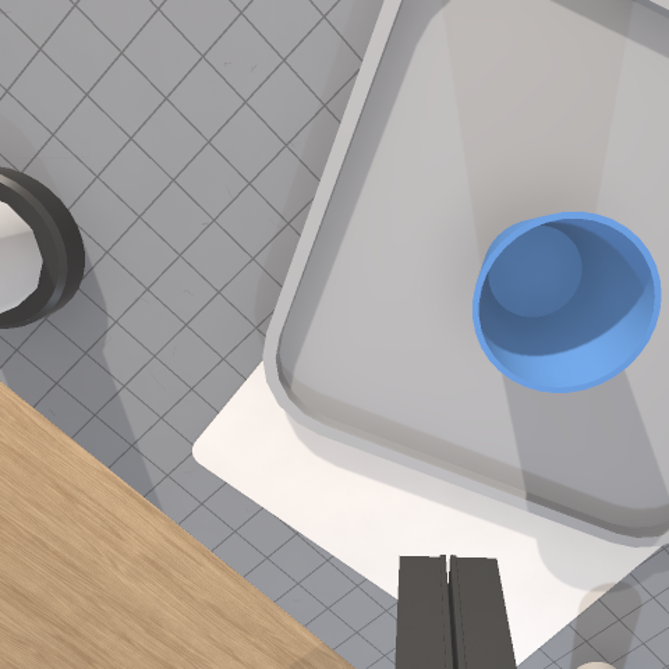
Determine the vertical component, in the gripper camera image, of the tray @ [622, 145]'s offset from the gripper's pointing line.

up by 0.097 m

How long is a straight line from the fingertips to the cup @ [566, 301]?

~0.223 m

Looking at the image, is the spot at pixel [28, 108] situated on the gripper's left or right?

left

how far up or down should you move the gripper, in its own frame, to line up on the spot at pixel [28, 108]?

up by 0.116 m

What lateral correction lines the TCP up with the tray @ [622, 145]?

right by 0.104 m

